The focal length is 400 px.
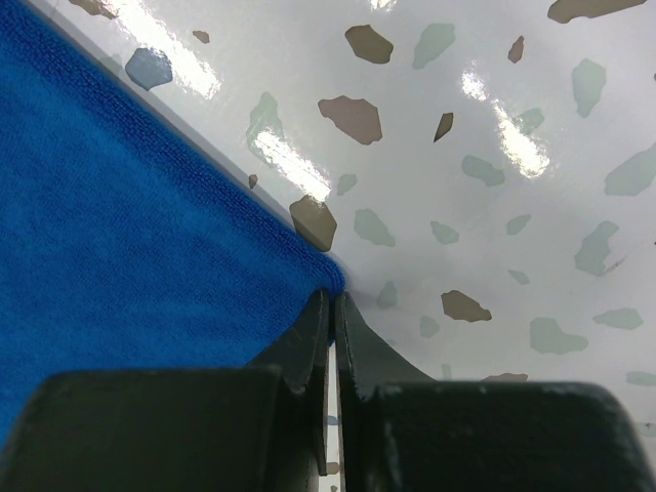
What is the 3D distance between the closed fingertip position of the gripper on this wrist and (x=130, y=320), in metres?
0.085

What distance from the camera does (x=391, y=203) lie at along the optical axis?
13.2 centimetres

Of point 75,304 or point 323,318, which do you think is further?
point 75,304

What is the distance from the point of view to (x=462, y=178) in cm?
12.5

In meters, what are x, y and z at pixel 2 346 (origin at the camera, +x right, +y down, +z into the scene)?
(-0.150, 0.043, 0.179)

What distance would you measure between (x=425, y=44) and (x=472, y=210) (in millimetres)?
51

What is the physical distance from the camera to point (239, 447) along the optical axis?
0.099 feet

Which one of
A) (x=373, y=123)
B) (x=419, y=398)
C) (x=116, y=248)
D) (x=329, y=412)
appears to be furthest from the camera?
(x=116, y=248)

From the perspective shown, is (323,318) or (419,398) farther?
(323,318)

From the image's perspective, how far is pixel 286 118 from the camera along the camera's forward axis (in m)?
0.125

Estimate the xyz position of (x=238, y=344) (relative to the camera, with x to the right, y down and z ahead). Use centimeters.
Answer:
(-4.0, 3.8, 16.3)

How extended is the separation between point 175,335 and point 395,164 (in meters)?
0.111

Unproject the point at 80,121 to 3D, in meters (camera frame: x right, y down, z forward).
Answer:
(-0.084, -0.043, 0.130)

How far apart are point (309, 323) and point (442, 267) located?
0.184ft

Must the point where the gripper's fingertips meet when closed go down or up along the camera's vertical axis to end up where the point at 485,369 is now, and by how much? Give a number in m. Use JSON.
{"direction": "down", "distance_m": 0.028}

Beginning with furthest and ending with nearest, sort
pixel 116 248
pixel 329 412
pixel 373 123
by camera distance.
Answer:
1. pixel 116 248
2. pixel 373 123
3. pixel 329 412

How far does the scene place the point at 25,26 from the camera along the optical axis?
0.392ft

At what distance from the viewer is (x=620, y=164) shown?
0.116m

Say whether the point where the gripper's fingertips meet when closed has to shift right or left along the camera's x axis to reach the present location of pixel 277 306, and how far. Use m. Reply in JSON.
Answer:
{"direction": "left", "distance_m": 0.021}

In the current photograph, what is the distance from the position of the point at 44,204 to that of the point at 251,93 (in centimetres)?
8.9

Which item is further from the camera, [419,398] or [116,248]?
[116,248]

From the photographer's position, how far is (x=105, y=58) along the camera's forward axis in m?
0.125

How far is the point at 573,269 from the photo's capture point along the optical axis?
133 mm

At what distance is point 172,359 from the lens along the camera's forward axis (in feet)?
0.560

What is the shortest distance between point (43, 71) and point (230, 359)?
119mm

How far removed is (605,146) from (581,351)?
0.075 meters

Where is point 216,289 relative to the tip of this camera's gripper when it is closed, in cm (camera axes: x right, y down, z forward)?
(-4.4, -0.4, 0.3)
